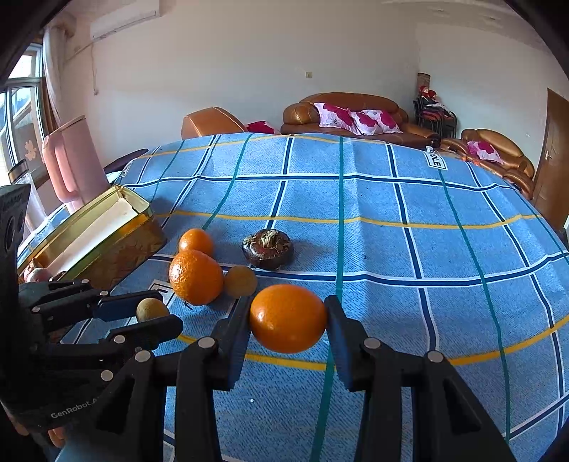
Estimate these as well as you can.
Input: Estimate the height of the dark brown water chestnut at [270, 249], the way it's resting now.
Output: ~2.6 centimetres.
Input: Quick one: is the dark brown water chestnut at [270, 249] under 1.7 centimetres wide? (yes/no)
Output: No.
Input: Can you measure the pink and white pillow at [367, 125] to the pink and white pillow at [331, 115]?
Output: ~43.3 centimetres.
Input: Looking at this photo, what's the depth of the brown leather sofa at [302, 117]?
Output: ~212.4 centimetres.
